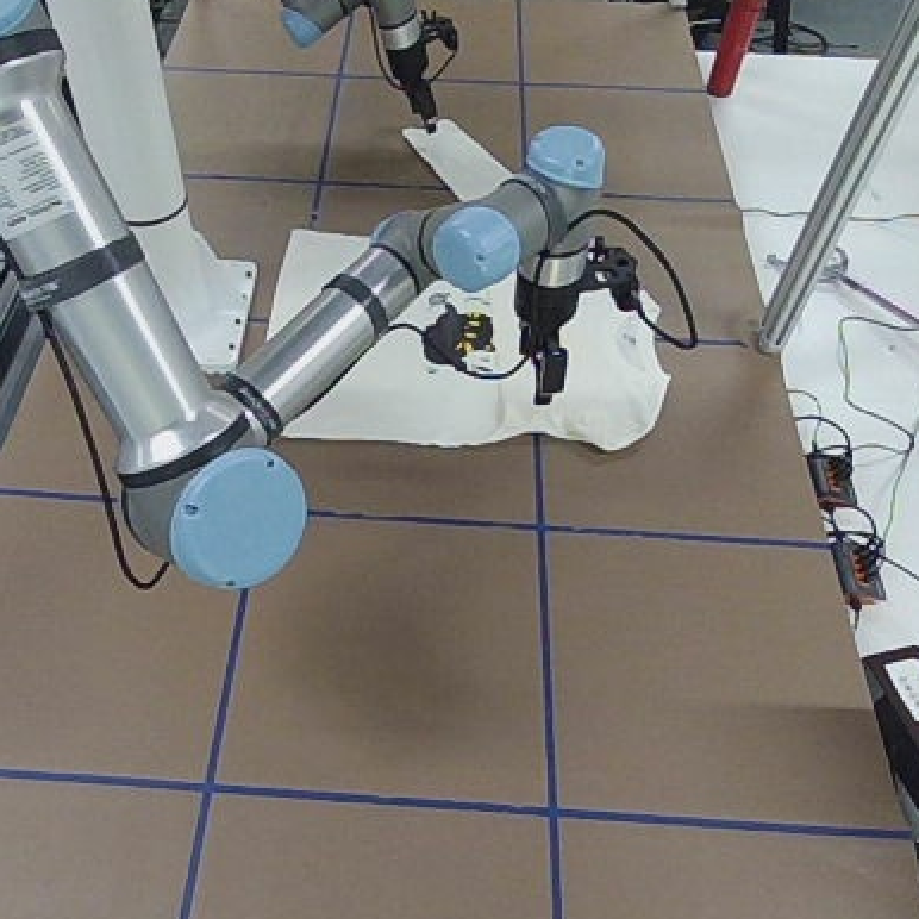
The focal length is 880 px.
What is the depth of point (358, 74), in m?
1.945
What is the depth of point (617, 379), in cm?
139.6
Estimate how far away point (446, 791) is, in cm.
101.6
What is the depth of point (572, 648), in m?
1.123
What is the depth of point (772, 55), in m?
2.182
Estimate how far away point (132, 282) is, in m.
0.640
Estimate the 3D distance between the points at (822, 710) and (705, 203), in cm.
103.3
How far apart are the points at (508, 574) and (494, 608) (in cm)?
6.0
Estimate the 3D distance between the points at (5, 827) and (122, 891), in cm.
15.9
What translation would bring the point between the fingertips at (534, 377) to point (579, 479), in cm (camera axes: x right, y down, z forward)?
9.4, 12.0, 15.7
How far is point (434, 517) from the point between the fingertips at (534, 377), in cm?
24.3
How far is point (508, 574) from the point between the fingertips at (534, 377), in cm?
26.5
